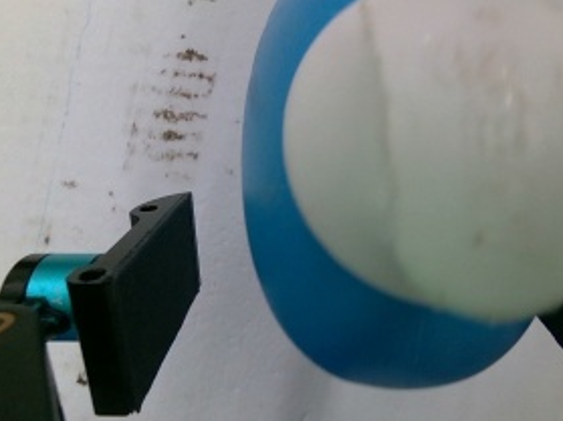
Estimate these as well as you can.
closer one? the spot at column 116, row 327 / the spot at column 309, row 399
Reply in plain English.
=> The spot at column 116, row 327, I think.
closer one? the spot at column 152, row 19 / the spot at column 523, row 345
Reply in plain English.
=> The spot at column 523, row 345, I think.
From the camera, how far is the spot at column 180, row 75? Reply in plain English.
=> About 24.4 cm.
